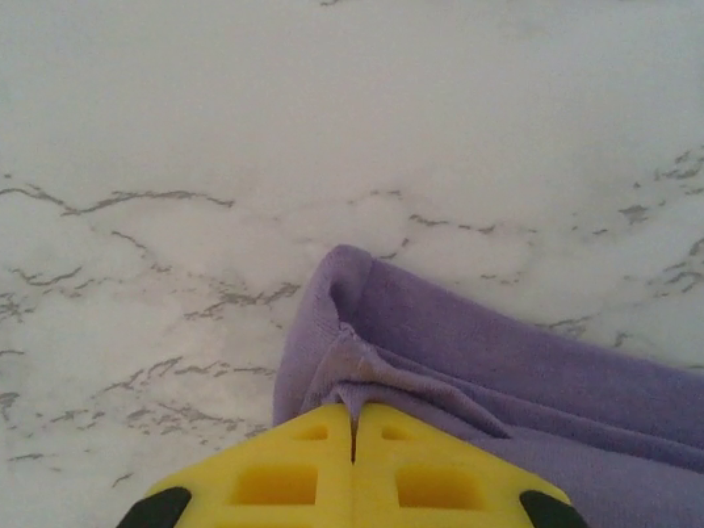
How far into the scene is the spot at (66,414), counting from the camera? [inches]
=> Around 4.1 inches
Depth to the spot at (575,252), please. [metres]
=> Around 0.100 metres
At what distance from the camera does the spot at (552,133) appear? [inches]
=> Around 4.1 inches
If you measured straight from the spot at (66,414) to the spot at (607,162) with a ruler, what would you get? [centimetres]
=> Around 12.1 centimetres
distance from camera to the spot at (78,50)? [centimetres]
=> Around 11.4 centimetres
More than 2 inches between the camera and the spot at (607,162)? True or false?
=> True
